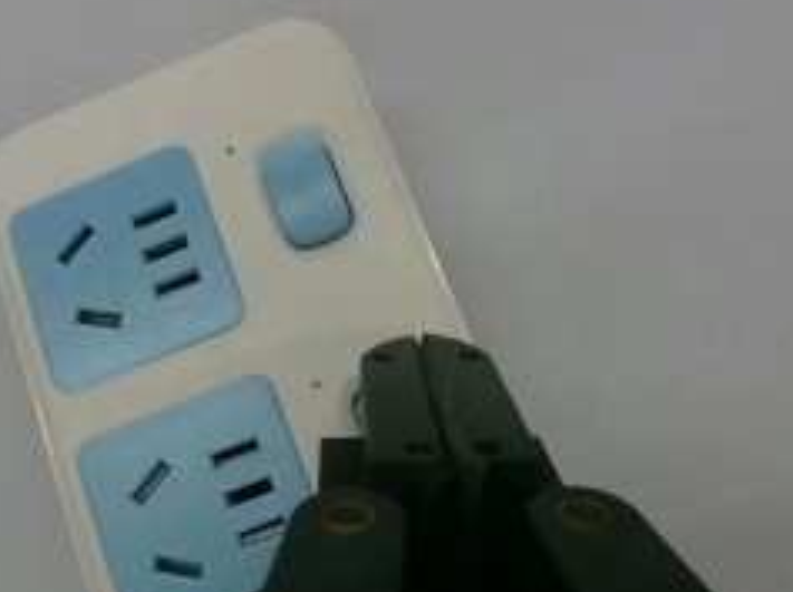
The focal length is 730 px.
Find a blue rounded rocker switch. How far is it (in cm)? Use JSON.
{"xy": [306, 192], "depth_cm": 11.6}
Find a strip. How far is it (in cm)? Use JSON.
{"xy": [155, 349], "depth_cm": 11.7}
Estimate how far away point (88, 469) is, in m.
0.116
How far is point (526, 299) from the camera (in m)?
0.142
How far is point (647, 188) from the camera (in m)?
0.143
